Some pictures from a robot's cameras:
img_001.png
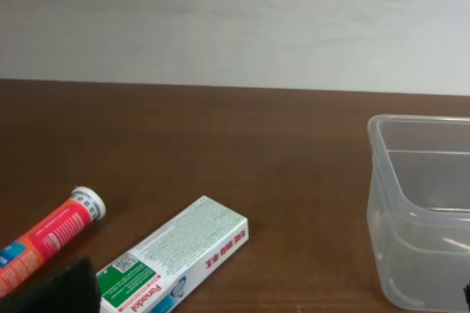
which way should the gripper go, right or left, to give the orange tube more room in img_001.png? Right
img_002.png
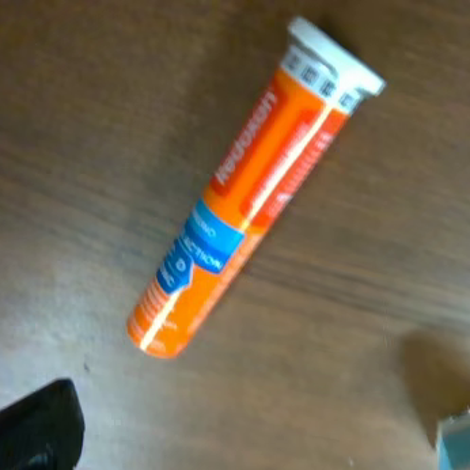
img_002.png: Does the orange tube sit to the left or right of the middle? Right
